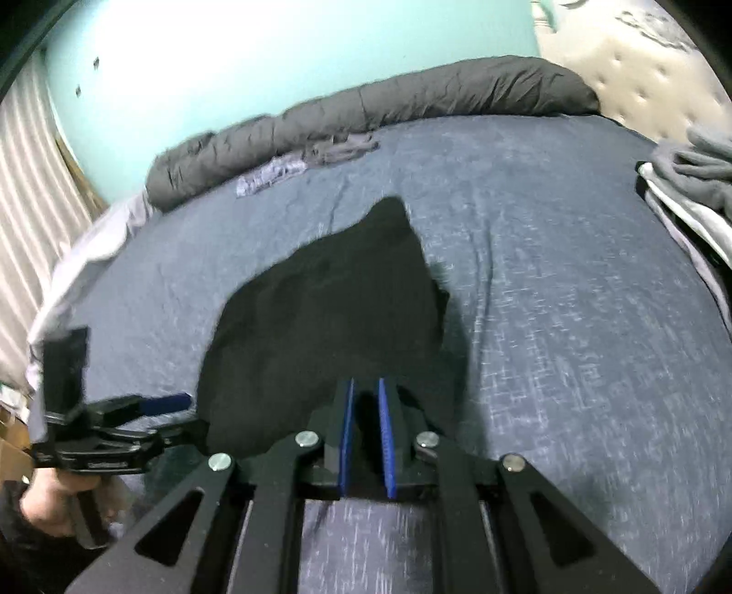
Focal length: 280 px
(1) Which of the spot at column 382, row 184 or the spot at column 483, row 257 is the shorter distance from the camera?
Solution: spot at column 483, row 257
(2) Figure out whether the spot at column 453, row 153 or the spot at column 229, row 115 is nearer the camera.
Solution: spot at column 453, row 153
(3) Is the spot at column 540, row 238 at less than 600 mm from the camera?
Solution: yes
(4) The spot at column 262, row 249 is how far from the camera, in millimeters? No need to be exact. Just the number.
Solution: 450
(5) What's the camera depth reading for the spot at column 271, row 543, in millimeters? No need to be exact. Just the number.
Solution: 40
